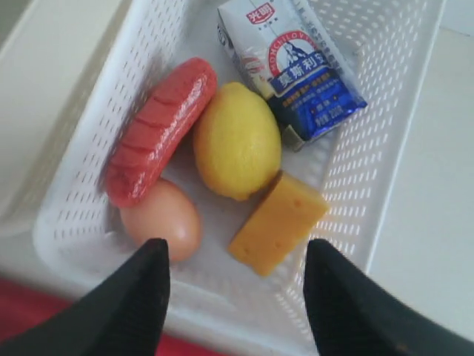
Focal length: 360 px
Which way and how far, horizontally and vertically, to line the fingers up with the sausage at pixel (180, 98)? Roughly is fine.
left 31 mm / up 37 mm
how far forward must the claw go to be level with the white basket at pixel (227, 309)
Roughly is fine.
roughly 45 mm
how do i move the hand so it points straight at the white basket, left/right and up/down
Roughly is fine.
left 5 mm / down 58 mm
Q: in the gripper's own frame, how should the end effector translate to align with the red cloth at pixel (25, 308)? Roughly is fine.
left 128 mm / down 87 mm
By how much should the gripper move forward to bring its tips level with the red cloth? Roughly is fine.
roughly 79 mm
